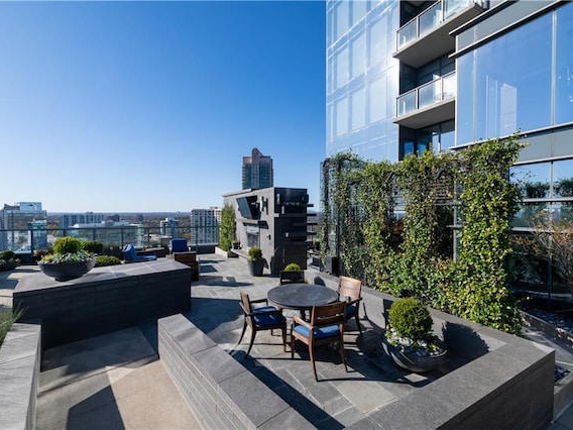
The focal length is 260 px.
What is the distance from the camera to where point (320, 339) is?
3.14m

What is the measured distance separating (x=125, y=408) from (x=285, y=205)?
6544mm

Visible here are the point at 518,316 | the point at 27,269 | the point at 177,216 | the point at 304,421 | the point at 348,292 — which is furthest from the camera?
the point at 177,216

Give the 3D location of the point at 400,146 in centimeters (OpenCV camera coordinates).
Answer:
(415, -245, 949)

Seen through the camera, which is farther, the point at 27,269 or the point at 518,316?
the point at 27,269

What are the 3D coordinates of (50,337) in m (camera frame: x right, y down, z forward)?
(-3.50, 1.83, 3.93)

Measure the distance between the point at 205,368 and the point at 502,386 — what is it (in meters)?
2.37

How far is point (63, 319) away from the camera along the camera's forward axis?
4.05m

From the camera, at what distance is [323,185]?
6.98 metres

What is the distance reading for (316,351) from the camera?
3660 mm

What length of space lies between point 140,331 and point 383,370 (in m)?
3.87

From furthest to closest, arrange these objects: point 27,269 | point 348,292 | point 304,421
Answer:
point 27,269 → point 348,292 → point 304,421

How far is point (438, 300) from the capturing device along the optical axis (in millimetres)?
4112

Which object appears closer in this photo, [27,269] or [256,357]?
[256,357]

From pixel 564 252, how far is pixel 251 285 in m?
6.42

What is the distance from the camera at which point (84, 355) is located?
145 inches

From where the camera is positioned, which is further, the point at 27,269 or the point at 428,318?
the point at 27,269

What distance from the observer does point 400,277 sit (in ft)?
15.2

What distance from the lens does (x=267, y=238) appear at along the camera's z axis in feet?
29.3

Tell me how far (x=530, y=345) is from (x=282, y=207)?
656 centimetres

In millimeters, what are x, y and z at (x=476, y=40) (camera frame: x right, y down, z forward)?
(4681, -4271, 6446)

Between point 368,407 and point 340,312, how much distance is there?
3.09ft

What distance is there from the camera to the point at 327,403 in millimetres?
2615
